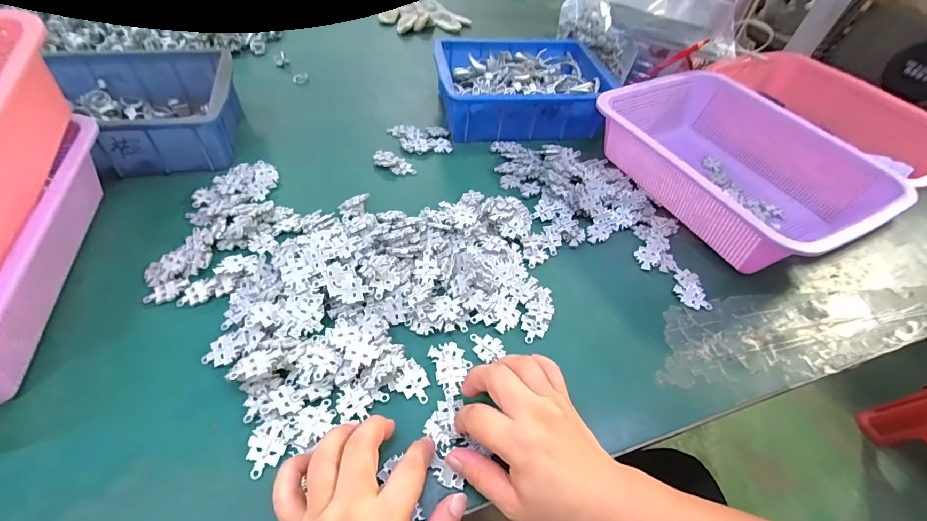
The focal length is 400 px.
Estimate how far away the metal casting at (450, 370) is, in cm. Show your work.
Endpoints: (440, 344), (457, 396)
Actual span ≈ 4.6 cm
Apparent span = sqrt((457 - 440)^2 + (396 - 344)^2) = 55 px
Distance from the camera = focal length * actual span / apparent span = 400 * 4.6 / 55 = 33.5 cm
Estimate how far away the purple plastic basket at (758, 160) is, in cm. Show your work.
Endpoints: (598, 95), (852, 241)
Actual span ≈ 36.2 cm
Apparent span = sqrt((852 - 598)^2 + (241 - 95)^2) = 293 px
Distance from the camera = focal length * actual span / apparent span = 400 * 36.2 / 293 = 49.4 cm
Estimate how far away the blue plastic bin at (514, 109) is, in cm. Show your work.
Endpoints: (438, 85), (619, 85)
Actual span ≈ 26.8 cm
Apparent span = 619 - 438 = 181 px
Distance from the camera = focal length * actual span / apparent span = 400 * 26.8 / 181 = 59.2 cm
